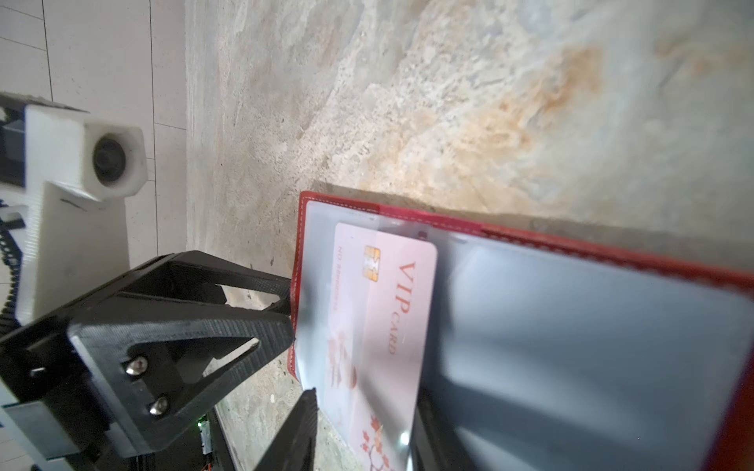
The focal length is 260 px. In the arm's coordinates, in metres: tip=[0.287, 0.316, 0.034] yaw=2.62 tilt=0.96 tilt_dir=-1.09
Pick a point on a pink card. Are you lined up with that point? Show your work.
Pink card: at (383, 265)
Where the gripper would land if it went straight down: (376, 398)
Gap right in the image ≈ 0.004 m
Gap up in the image ≈ 0.046 m
Image right, in the arm's axes = (cos(yaw), sin(yaw)) = (cos(2.62), sin(2.62)) = (-0.867, 0.498)
Image up, in the arm's axes = (-sin(yaw), cos(yaw)) = (-0.498, -0.867)
Move = gap right × image right + gap up × image up = 0.004 × (-0.867, 0.498) + 0.046 × (-0.498, -0.867) = (-0.026, -0.038) m
Goal = tip + move = (0.287, 0.316) + (-0.026, -0.038) = (0.261, 0.278) m
Length of the move = √((-0.026)² + (-0.038)²) = 0.046 m
Lined up (within 0.02 m)? 0.046 ≥ 0.02, so no
